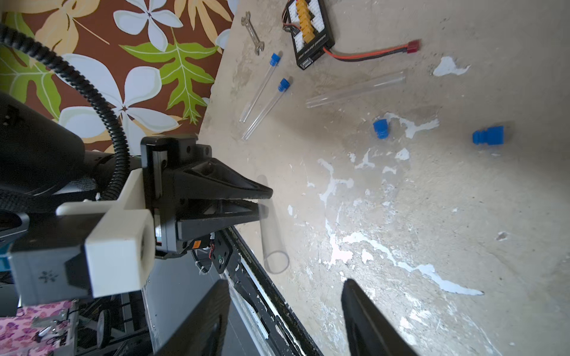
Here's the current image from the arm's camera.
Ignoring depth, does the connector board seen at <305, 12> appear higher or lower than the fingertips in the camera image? higher
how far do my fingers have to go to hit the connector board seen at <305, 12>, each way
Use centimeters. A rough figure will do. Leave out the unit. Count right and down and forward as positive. 3, -17, 36
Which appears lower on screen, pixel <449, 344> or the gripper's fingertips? pixel <449, 344>
